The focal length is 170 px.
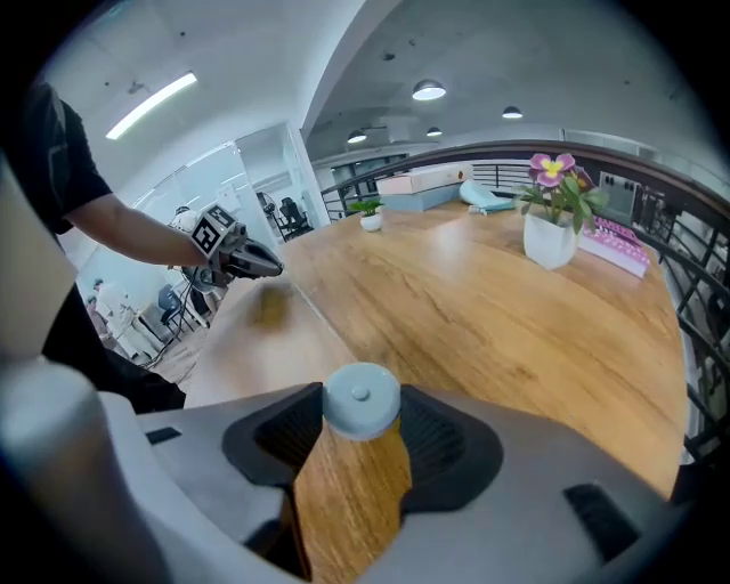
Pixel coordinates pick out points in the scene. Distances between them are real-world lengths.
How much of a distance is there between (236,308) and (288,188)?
18.383 ft

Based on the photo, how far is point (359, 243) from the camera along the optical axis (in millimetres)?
413

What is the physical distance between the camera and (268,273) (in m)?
0.328

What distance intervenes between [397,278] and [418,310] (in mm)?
75

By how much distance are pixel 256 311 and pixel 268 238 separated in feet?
9.937

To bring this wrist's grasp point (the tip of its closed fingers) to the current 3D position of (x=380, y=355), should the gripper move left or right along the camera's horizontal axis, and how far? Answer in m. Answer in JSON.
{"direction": "right", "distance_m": 0.022}

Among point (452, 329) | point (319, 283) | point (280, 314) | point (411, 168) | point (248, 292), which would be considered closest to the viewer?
point (452, 329)

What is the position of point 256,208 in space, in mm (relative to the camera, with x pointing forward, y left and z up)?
(2390, 1794, 1515)

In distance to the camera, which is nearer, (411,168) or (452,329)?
(452,329)

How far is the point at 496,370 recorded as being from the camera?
0.113 m

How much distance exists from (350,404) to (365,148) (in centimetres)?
670.2

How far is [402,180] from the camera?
0.506m

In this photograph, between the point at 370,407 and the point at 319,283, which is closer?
the point at 370,407

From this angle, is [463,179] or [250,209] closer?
[463,179]

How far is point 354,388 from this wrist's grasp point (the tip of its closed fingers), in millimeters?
10

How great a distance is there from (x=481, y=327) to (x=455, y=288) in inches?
2.68

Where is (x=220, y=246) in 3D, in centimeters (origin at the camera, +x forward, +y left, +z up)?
(26.3, 27.1, 9.9)

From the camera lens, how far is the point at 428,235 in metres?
0.351

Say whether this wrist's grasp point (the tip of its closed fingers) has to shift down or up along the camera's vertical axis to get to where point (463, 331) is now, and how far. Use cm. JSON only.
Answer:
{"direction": "up", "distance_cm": 2.2}

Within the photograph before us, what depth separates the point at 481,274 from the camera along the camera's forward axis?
0.208 meters

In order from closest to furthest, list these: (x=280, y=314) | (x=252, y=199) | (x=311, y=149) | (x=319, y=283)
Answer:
(x=280, y=314)
(x=319, y=283)
(x=252, y=199)
(x=311, y=149)

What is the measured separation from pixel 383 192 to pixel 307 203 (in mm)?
3372

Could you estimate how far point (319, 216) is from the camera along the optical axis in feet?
9.626

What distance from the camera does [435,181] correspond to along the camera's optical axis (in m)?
0.498

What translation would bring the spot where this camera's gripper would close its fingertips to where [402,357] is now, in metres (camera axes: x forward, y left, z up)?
(0.042, -0.041, 0.001)

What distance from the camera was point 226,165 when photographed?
1873 mm

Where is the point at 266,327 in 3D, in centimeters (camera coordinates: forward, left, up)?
(23.8, 14.7, -4.3)
